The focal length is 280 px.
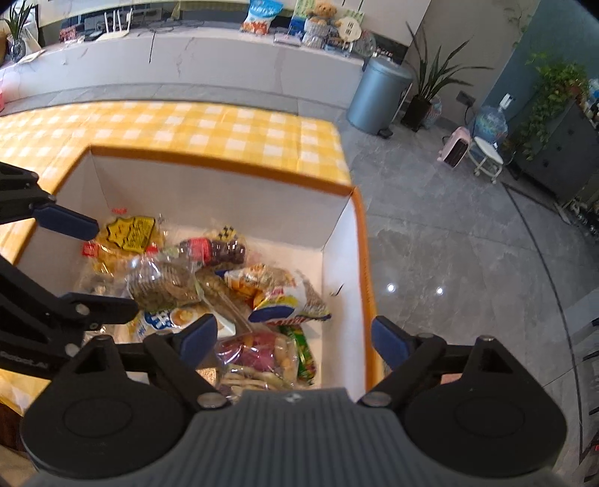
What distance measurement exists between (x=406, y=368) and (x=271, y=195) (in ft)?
0.772

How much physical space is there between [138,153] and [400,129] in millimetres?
1678

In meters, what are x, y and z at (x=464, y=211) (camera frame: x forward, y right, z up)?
(1.253, 0.870, 0.212)

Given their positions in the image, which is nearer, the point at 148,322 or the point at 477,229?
the point at 148,322

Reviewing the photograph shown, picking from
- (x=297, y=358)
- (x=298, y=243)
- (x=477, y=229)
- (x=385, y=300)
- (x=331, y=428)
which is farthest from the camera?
(x=477, y=229)

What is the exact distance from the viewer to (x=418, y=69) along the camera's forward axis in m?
1.414

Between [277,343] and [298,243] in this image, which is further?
[298,243]

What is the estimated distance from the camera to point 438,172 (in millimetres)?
1390

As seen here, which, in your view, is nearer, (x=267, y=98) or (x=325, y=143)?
(x=325, y=143)

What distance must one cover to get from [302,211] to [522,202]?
217.0 centimetres

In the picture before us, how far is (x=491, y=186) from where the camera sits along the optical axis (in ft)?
5.000

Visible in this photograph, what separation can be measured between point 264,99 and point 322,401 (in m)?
1.559

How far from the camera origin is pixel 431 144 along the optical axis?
5.120 ft

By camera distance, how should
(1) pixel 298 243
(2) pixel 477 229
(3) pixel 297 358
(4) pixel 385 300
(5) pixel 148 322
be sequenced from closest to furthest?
(5) pixel 148 322, (3) pixel 297 358, (1) pixel 298 243, (4) pixel 385 300, (2) pixel 477 229

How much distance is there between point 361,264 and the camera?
0.760 ft

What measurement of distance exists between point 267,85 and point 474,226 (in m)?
1.329

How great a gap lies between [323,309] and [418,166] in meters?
1.367

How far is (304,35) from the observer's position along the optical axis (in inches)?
48.19

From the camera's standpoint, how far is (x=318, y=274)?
1.082 feet

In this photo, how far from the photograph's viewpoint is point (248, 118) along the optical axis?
494mm

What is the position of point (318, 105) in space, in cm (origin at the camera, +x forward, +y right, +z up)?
(144.2, 13.0, 84.0)

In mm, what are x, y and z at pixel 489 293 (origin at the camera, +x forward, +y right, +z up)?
(993, 835, -178)

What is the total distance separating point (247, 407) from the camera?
0.054 meters
